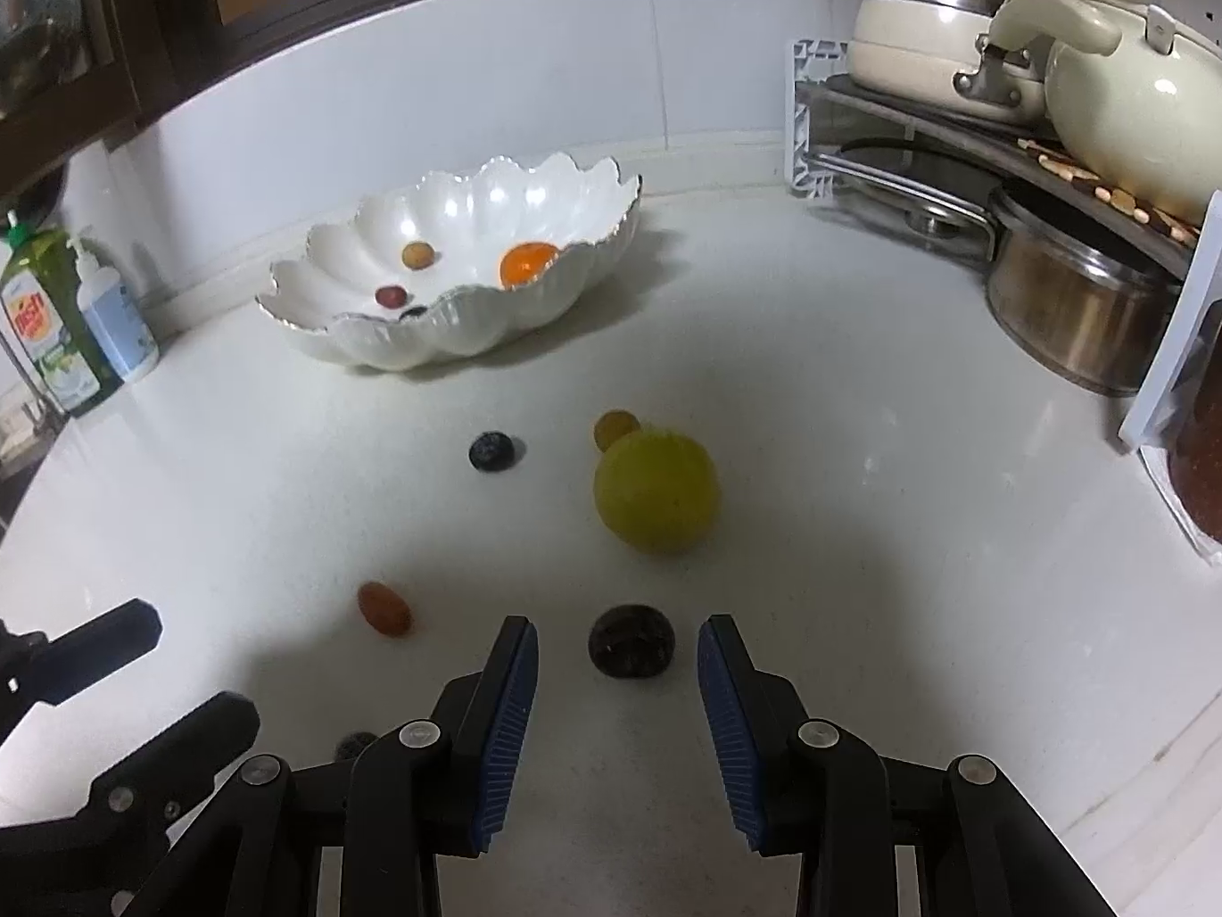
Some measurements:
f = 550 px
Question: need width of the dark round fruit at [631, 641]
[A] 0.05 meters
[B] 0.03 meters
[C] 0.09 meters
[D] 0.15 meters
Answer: [B]

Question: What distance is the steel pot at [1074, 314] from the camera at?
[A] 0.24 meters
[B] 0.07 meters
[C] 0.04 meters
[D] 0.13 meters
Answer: [A]

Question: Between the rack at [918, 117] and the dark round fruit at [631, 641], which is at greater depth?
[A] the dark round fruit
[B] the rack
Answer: [B]

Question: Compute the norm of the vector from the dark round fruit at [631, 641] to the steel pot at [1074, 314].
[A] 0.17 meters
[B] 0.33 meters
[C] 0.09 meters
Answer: [B]

